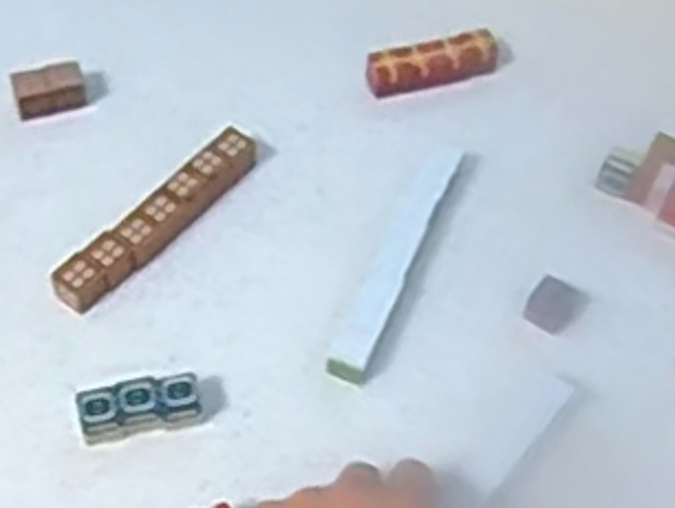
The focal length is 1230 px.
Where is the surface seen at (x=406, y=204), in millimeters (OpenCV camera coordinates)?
(40, -28, 712)

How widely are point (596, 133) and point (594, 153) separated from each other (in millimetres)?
17

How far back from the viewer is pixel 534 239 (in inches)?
28.44

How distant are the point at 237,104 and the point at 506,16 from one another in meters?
0.195

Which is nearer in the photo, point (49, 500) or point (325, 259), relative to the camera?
point (49, 500)

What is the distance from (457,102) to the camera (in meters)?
0.787

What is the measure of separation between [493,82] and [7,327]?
13.39 inches

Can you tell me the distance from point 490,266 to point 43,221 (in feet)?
0.866

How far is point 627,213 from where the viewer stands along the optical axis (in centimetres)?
74.0

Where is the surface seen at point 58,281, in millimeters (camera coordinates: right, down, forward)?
(-153, 15, 677)

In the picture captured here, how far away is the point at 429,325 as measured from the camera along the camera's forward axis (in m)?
0.681

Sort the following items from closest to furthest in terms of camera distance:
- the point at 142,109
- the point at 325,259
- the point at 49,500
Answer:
the point at 49,500 < the point at 325,259 < the point at 142,109

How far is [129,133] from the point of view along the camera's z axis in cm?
77.4

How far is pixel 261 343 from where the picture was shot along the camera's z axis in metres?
0.680

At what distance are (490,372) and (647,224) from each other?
0.150 meters

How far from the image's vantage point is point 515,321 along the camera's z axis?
26.90 inches

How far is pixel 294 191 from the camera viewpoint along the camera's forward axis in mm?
743

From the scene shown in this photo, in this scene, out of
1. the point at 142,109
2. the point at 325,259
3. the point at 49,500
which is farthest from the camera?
the point at 142,109

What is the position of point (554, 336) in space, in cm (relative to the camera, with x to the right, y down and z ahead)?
(12.0, 4.6, 67.8)

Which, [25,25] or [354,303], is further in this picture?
[25,25]

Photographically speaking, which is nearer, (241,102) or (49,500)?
(49,500)

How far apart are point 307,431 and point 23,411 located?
151 mm

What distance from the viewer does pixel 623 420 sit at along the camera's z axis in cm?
64.6
